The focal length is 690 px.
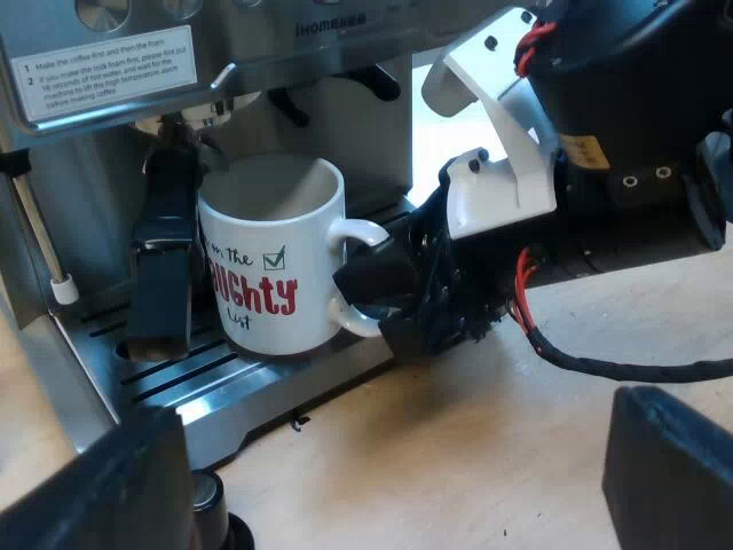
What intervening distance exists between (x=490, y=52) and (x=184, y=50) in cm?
12.5

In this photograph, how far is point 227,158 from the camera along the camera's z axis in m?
0.40

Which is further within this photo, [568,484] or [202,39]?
[568,484]

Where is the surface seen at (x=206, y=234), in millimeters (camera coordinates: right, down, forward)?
(-92, -32, 377)

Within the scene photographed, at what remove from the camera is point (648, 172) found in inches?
9.97

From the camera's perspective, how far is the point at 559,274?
0.993 ft

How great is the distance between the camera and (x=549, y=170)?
0.917 feet

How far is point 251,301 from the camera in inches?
15.40

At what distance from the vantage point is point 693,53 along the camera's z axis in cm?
21.8

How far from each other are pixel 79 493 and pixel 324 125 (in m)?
0.43

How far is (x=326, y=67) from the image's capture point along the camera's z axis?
0.33 m

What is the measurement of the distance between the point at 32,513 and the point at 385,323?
0.706ft

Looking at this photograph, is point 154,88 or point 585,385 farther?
point 585,385

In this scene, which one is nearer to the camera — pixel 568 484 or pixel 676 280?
pixel 568 484

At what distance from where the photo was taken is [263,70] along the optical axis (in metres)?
0.31

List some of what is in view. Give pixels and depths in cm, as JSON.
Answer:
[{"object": "bench", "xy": [481, 458], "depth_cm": 44.7}, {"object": "drip tray", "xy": [229, 390], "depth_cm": 40.3}, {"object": "dark handle", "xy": [160, 275], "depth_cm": 26.4}, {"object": "machine", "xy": [103, 57], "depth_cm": 26.6}, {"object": "mug", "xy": [269, 287], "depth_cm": 38.0}]

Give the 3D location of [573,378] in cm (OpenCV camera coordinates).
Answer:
(14.4, 6.3, 50.8)

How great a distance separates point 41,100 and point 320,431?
268 millimetres
